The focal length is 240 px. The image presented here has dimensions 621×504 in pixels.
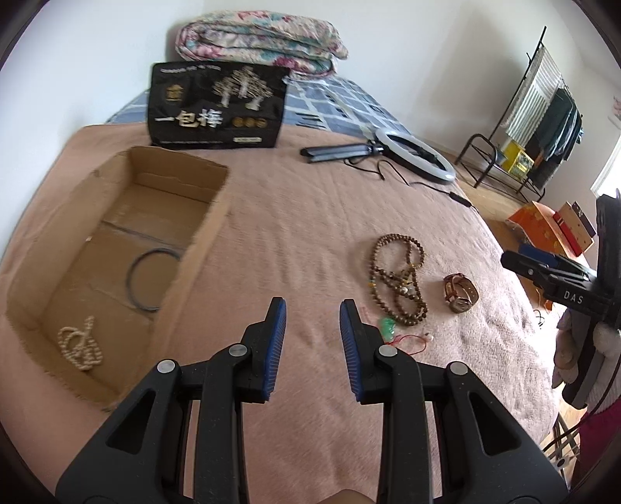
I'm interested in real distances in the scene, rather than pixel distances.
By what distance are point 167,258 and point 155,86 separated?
0.916ft

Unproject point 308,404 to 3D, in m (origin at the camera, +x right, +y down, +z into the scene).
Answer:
(-0.003, 0.137, 0.172)

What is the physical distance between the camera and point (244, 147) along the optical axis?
38.9 centimetres

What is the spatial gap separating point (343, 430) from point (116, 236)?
1.010 feet

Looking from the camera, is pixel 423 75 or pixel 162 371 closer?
pixel 162 371

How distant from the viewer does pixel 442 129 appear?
1.673m

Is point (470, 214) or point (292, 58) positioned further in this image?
point (292, 58)

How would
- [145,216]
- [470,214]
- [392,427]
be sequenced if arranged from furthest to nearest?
[470,214] → [145,216] → [392,427]

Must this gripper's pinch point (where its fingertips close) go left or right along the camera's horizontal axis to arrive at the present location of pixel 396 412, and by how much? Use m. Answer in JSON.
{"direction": "right", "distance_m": 0.023}

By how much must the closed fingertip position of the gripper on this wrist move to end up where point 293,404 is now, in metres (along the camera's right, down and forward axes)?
(-0.015, 0.100, 0.039)

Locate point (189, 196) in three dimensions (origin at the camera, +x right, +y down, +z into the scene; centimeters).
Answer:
(-15.6, -6.2, 27.4)

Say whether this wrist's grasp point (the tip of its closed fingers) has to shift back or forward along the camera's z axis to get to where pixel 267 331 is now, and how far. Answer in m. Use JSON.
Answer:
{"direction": "back", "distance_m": 0.040}

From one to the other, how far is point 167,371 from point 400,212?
39.4 cm

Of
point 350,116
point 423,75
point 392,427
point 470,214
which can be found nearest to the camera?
point 392,427

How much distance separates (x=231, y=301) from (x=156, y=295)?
0.076 m

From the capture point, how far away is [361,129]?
2.068 feet

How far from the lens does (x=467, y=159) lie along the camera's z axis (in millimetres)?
1826

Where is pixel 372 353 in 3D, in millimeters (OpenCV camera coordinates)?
(22, 38, 76)

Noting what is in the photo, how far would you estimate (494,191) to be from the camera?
1731 millimetres

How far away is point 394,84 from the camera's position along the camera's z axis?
4.463 feet

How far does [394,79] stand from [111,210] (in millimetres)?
1788

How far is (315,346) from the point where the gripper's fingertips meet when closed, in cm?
9.8

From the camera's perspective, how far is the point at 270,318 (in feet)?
0.329

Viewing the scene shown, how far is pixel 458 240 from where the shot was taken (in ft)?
1.269

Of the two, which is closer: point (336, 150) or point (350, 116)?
point (336, 150)

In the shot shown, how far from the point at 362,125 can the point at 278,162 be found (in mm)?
424

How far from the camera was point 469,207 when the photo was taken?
1.643 ft
